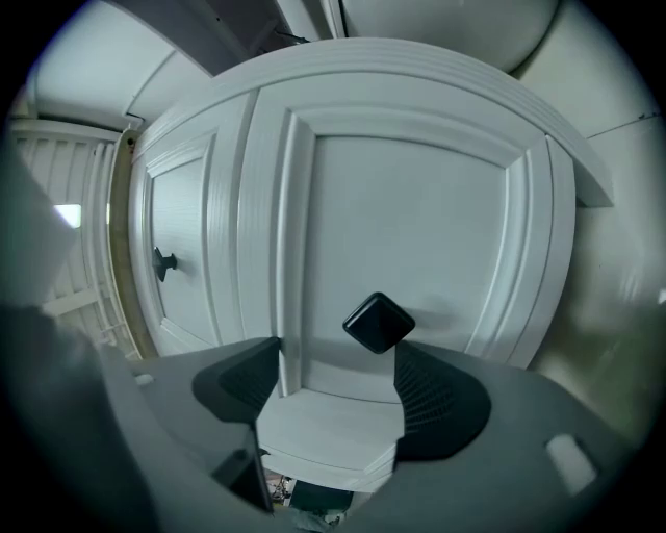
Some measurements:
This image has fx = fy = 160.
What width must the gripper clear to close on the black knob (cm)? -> About 2.8 centimeters across.
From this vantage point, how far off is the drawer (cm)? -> That's 7.3 centimeters.
